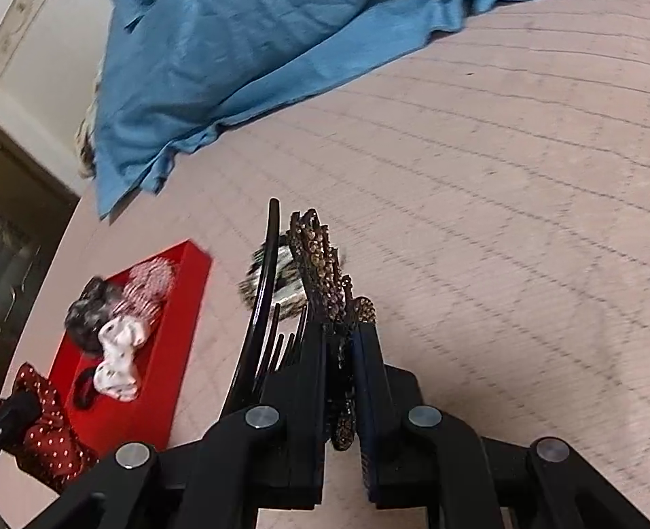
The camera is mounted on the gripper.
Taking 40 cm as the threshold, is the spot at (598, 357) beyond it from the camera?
No.
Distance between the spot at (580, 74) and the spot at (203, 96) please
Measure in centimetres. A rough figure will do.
Straight line: 53 cm.
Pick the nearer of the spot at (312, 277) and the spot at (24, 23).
The spot at (312, 277) is nearer.
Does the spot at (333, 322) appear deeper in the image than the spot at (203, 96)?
No.
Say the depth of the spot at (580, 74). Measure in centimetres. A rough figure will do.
I'd say 27 cm.
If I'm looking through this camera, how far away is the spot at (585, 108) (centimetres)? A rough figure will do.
Depth: 25 cm.
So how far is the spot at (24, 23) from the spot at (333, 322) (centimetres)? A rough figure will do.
Around 131 cm, point to point.
